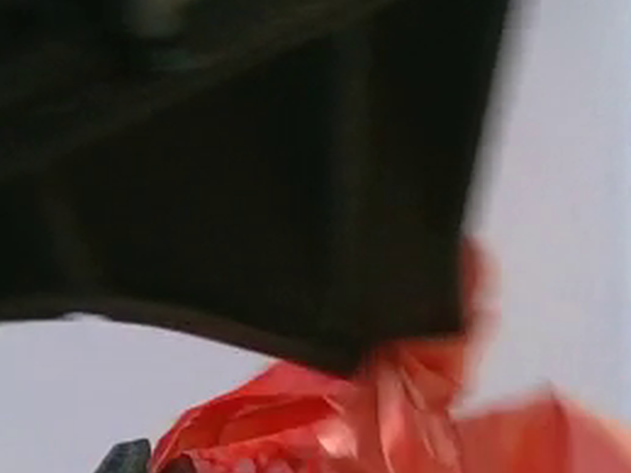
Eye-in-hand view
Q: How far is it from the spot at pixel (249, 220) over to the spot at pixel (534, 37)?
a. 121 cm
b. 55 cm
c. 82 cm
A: b
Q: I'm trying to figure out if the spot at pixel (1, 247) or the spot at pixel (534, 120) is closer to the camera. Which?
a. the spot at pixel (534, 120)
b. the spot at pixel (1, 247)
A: b
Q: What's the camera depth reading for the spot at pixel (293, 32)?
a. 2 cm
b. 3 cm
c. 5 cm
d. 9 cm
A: d
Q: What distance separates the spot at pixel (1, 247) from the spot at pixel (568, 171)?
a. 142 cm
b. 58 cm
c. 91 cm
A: b
